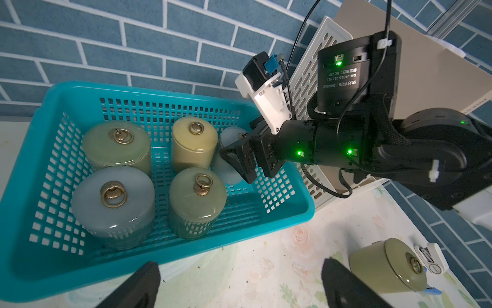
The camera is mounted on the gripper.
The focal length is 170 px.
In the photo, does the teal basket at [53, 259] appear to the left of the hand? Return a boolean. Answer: true
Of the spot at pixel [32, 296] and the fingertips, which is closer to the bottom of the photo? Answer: the spot at pixel [32, 296]
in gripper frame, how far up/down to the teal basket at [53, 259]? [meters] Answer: down by 0.069
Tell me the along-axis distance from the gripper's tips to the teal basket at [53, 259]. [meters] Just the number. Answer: 0.052
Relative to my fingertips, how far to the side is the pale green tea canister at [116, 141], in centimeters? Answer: left by 16.6
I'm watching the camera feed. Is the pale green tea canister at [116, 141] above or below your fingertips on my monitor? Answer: above
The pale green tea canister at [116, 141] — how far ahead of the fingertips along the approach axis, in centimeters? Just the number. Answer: 15.8
